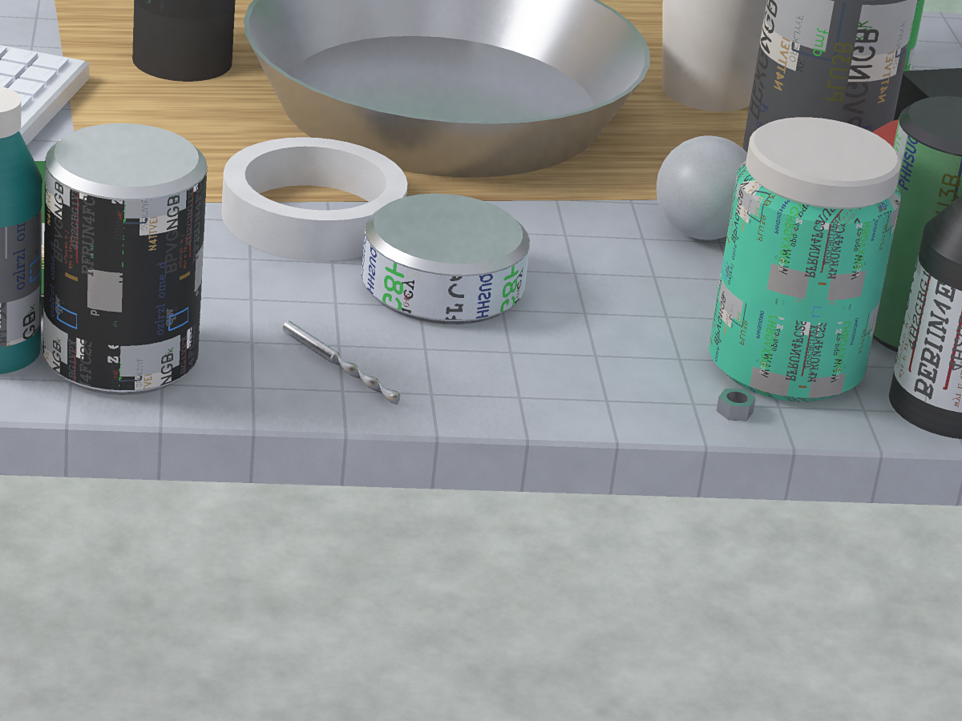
<question>Work out how far the can at (445, 259) is from the jar at (806, 259). Round it.</question>
<answer>0.2 metres.</answer>
<question>So how far away from us is the can at (445, 259) in this picture? Round it.</question>
<answer>1.3 metres.</answer>
<question>the depth at the jar at (806, 259)? Round it.</question>
<answer>1.2 metres.</answer>
<question>How far away from the viewer does the nut at (736, 404) sit? Round it.</question>
<answer>1.2 metres.</answer>
<question>What distance is point (64, 645) from the camera at? Round it.</question>
<answer>2.4 metres.</answer>
<question>From where this photo was taken, how far away is point (722, 243)? Round it.</question>
<answer>1.4 metres.</answer>
<question>Distance between the nut at (736, 404) and point (64, 645) please
Round it.</question>
<answer>1.4 metres.</answer>
